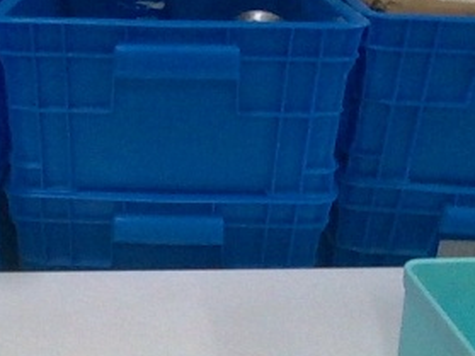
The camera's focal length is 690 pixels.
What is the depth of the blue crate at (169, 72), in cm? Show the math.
Actual span ≈ 28.4 cm
Opposite edges: (5, 71), (345, 75)
Span in pixels = √((345 - 5)² + (75 - 71)²) = 340 px
Depth = focal length × actual span / span in pixels = 690 × 28.4 / 340 = 57.6 cm
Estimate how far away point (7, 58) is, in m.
0.568
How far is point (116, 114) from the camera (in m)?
0.591
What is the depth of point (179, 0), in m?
0.918
